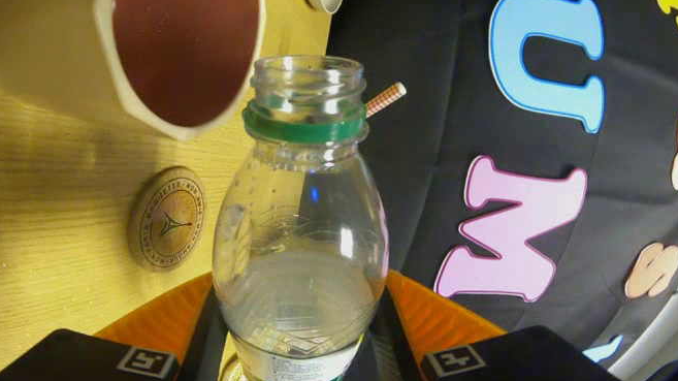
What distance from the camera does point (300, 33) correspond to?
0.433m

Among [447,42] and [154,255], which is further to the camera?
[447,42]

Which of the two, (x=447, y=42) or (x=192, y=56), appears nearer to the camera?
(x=192, y=56)

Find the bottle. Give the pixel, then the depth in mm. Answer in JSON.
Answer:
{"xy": [298, 244], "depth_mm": 94}

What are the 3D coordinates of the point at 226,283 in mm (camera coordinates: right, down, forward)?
(-35, 36, 103)

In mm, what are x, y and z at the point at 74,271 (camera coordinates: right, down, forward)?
(-146, 62, 146)

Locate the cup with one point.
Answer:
(45, 27)

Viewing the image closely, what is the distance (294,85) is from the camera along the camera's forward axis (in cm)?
8.0

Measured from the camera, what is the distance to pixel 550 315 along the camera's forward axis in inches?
26.14

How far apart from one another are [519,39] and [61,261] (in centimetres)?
75.2

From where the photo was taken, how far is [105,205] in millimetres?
168

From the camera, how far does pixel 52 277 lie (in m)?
0.128

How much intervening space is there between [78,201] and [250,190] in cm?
12.7

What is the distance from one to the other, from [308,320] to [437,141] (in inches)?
22.06

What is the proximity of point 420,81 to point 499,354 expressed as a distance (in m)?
0.597

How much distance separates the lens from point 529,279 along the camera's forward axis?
64.4 centimetres

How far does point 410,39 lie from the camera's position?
0.575m

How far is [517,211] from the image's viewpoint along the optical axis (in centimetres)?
61.2

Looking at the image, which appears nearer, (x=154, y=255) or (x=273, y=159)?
(x=273, y=159)
